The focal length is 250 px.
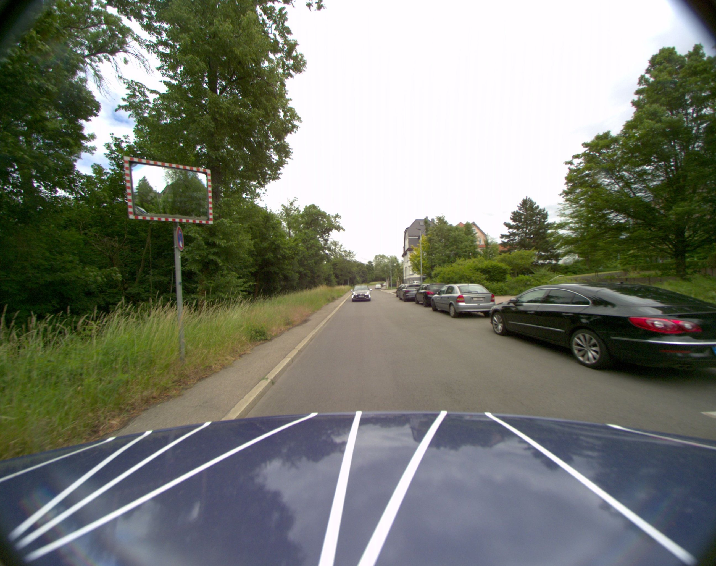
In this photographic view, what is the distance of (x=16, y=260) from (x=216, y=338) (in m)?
9.57

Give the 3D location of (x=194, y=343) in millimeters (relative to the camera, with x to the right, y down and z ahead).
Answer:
(-3160, 1109, 4808)

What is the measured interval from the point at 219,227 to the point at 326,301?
12.7 m

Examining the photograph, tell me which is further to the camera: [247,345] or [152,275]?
[152,275]

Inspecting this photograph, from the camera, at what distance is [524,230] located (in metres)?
39.2

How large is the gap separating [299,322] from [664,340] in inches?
390

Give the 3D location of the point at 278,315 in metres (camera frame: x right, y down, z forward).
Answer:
(-3.16, 1.15, 9.83)

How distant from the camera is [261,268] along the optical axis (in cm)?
2612

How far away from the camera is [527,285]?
21676mm

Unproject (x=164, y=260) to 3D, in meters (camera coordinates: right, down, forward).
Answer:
(-13.34, -1.72, 17.19)

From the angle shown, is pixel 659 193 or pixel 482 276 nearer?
pixel 659 193

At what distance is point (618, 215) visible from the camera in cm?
1248

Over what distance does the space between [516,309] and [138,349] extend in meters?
8.05

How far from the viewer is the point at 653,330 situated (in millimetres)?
3406

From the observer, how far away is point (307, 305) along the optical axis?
14297mm

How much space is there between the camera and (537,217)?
1532 inches

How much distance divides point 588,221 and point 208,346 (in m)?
19.0

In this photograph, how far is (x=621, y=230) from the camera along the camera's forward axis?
1339 centimetres

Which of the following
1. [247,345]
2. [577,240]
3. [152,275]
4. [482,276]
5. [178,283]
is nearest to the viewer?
[247,345]

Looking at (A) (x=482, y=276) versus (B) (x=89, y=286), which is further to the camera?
(A) (x=482, y=276)

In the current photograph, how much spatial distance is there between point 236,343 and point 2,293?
9.26 meters

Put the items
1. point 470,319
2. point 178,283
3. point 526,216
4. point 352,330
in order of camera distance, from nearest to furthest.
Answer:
1. point 352,330
2. point 470,319
3. point 178,283
4. point 526,216

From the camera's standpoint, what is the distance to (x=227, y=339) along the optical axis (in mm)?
5438
